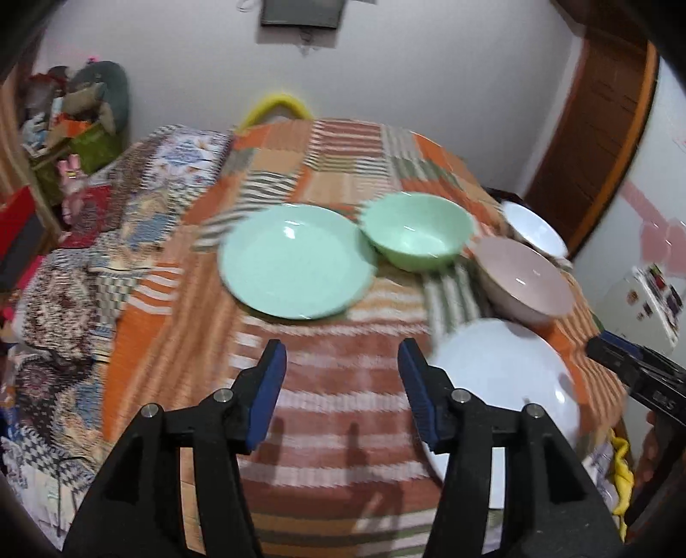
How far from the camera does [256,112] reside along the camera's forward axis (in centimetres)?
116.0

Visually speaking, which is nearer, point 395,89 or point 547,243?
point 547,243

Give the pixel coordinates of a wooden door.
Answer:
[596,129]

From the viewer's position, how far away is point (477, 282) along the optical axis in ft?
0.990

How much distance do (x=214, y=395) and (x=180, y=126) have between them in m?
0.866

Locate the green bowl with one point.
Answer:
(418, 236)

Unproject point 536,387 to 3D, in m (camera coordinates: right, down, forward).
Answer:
(0.206, 0.117, 0.208)

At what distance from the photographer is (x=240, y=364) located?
0.224m

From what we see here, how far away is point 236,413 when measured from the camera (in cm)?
6.8

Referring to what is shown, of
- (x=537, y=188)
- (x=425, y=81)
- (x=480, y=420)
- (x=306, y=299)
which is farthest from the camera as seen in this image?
(x=537, y=188)

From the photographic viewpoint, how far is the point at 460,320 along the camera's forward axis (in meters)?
0.264

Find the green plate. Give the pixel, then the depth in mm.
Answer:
(296, 266), 311 mm

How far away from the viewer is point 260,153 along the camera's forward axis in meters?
0.590

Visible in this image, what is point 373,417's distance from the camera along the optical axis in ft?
0.672

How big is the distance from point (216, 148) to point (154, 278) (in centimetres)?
43.9

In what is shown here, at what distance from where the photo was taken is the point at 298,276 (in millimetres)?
301

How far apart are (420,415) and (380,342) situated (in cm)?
17.3

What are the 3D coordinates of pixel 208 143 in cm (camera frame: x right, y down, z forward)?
(-36.1, -35.7, 56.8)

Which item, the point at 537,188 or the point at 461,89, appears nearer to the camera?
the point at 461,89

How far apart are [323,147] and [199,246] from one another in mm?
452
